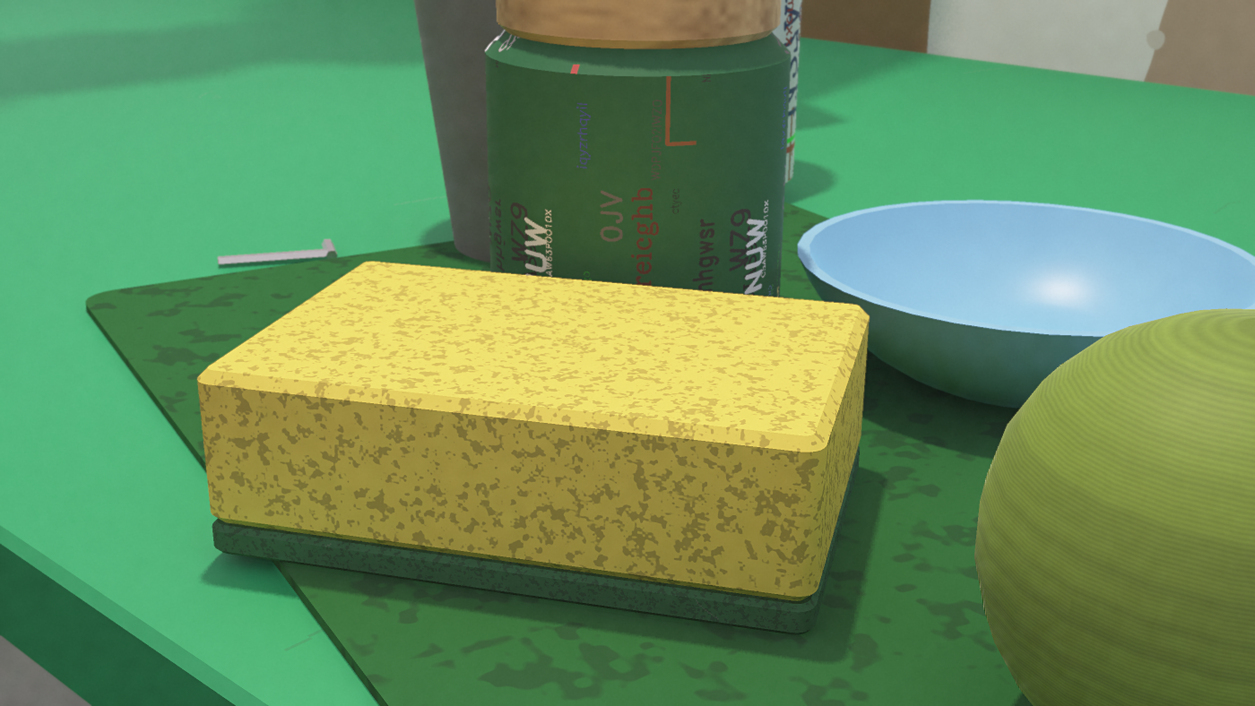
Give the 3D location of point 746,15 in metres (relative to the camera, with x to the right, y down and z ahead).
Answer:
(0.026, -0.073, 0.314)

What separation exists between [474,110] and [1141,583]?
0.291m

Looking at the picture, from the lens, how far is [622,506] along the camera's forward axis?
248mm

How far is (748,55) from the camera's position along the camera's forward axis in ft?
1.042

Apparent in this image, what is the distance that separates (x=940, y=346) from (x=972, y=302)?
0.083 meters

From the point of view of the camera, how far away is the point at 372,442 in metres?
0.256

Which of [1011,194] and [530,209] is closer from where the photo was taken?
[530,209]

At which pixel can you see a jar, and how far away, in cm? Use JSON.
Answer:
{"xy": [639, 142], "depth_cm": 31.1}

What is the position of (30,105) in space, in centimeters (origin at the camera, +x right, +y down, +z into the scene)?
(-28.4, -11.8, 69.3)

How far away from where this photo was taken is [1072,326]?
38.8 centimetres

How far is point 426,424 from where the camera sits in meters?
0.252

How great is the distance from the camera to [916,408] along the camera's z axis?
344mm

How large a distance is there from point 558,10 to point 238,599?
13.8 centimetres

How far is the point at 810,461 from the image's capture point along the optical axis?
0.237 meters

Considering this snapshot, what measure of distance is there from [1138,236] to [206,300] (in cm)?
25.8

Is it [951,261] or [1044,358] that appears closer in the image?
[1044,358]

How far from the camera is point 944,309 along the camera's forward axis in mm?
395

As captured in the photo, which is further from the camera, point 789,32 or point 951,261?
point 789,32

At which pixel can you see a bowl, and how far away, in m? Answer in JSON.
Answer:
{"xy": [1011, 285], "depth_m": 0.401}
